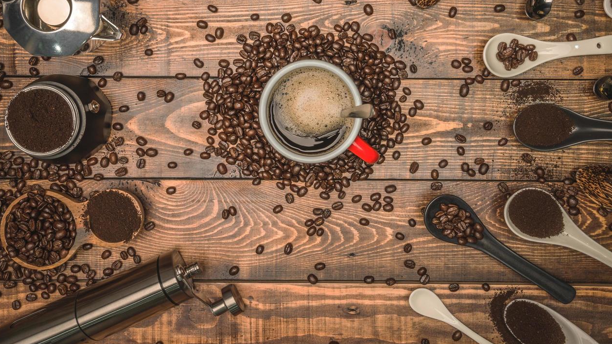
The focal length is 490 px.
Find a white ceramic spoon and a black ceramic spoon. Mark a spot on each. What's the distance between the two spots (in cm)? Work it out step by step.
White ceramic spoon: at (583, 245), depth ≈ 40.7 cm
Black ceramic spoon: at (499, 251), depth ≈ 41.2 cm
Difference in the image plane ≈ 6.7 cm
Depth difference = 41.2 - 40.7 = 0.5 cm
Distance = √(difference in the image plane² + depth difference²) = √(6.7² + 0.5²) = 6.7 cm
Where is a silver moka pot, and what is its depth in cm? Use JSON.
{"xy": [52, 7], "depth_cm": 37.6}
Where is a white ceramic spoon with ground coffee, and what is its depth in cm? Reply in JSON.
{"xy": [561, 231], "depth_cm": 40.7}
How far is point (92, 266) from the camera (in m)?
0.419
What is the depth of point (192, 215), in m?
0.420
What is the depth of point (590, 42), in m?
0.403
